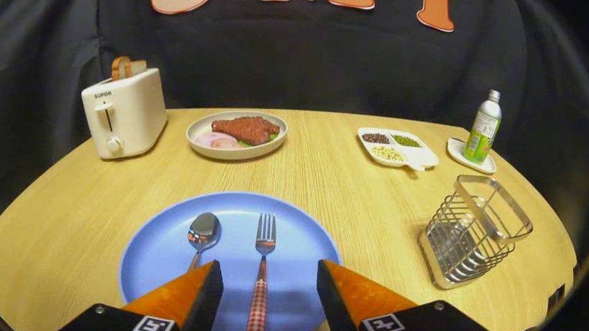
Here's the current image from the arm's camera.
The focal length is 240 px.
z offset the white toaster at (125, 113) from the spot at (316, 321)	17 centimetres
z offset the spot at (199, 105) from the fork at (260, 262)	53 centimetres
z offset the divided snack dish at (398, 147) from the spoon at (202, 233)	21 centimetres
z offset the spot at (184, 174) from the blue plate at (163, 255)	15 centimetres
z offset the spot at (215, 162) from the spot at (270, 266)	17 centimetres
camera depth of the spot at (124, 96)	30 centimetres
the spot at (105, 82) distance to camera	34 centimetres
